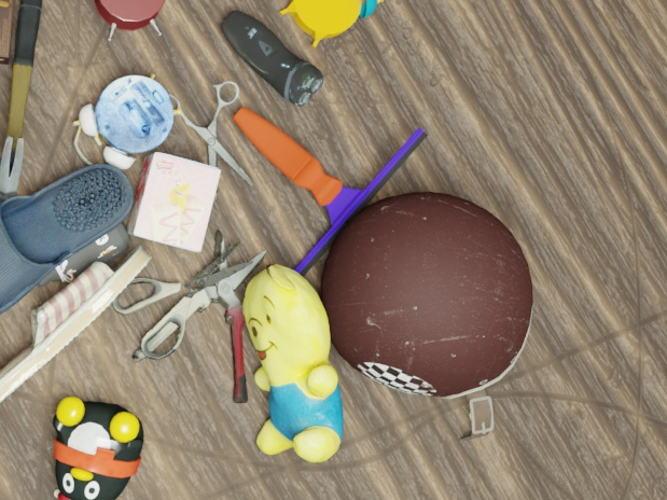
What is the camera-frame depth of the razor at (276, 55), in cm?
118.2
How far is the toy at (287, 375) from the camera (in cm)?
107.1
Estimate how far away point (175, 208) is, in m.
1.06
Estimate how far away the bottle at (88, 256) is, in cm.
109.9
